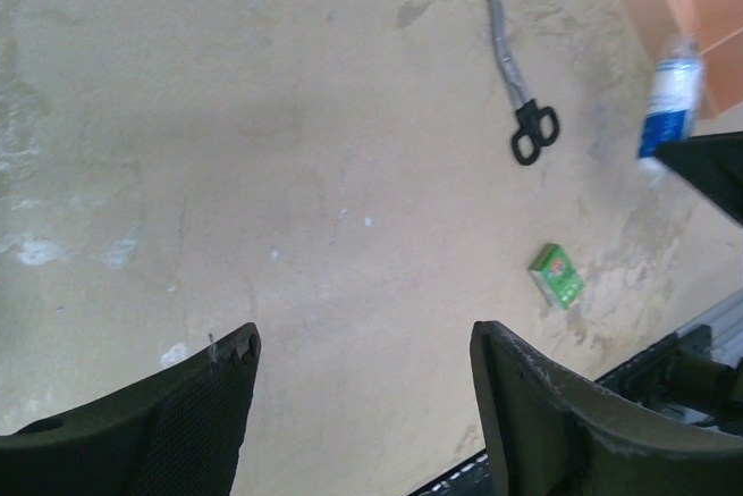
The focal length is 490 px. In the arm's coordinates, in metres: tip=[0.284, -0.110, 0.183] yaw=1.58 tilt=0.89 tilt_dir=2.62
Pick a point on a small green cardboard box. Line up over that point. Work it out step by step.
Small green cardboard box: at (554, 274)
Spot straight below the gripper: (230, 265)
Offset right in the picture ≈ 0.283 m
Offset up in the picture ≈ -0.026 m
Picture right, in the arm's axes = (cos(yaw), sin(yaw)) = (cos(1.58), sin(1.58)) = (-0.009, 1.000)
Picture up, in the arm's axes = (-sin(yaw), cos(yaw)) = (-1.000, -0.009)
Move = offset right × picture right + offset up × picture up = 0.283 × (-0.009, 1.000) + (-0.026) × (-1.000, -0.009) = (0.023, 0.283) m
New position = tip + move = (0.284, -0.110) + (0.023, 0.283) = (0.307, 0.173) m
Distance to move = √(0.023² + 0.283²) = 0.284 m
Already lined up (within 0.02 m)? 0.284 ≥ 0.02, so no
